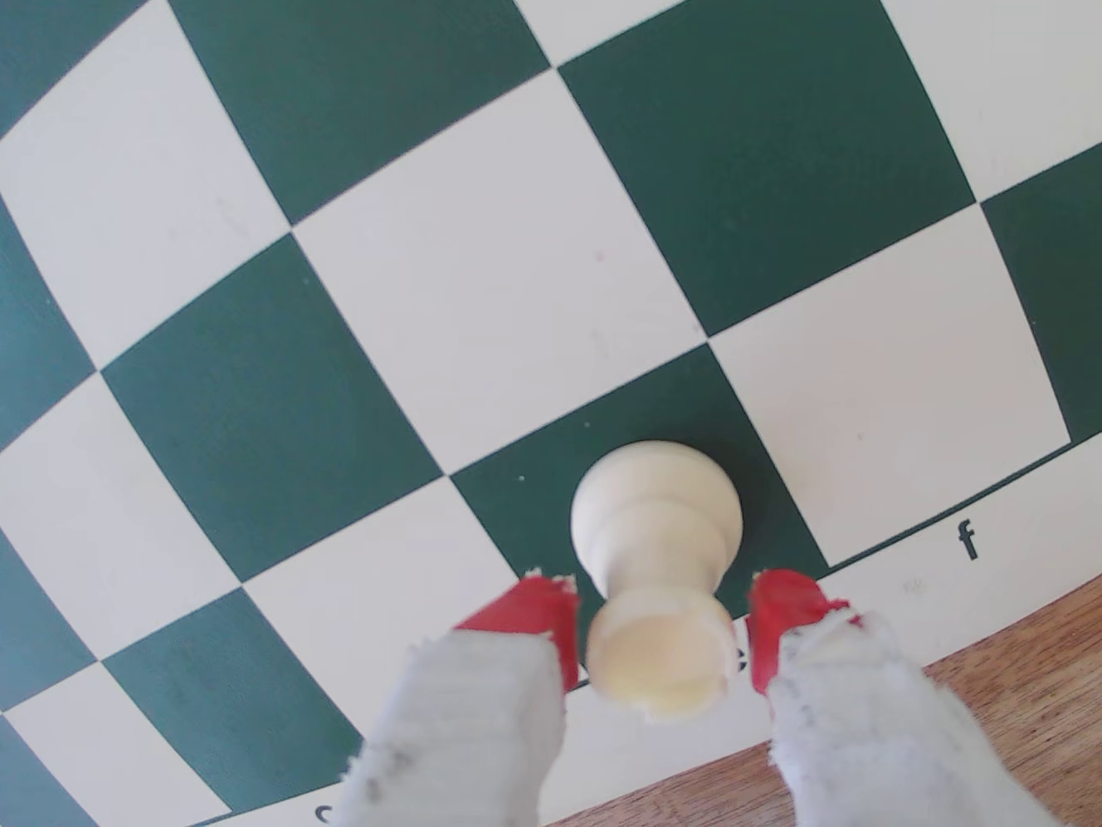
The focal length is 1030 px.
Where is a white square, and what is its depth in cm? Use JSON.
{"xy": [883, 439], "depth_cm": 12.4}
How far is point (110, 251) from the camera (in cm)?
11.2
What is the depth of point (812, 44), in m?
0.107
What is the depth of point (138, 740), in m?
0.142
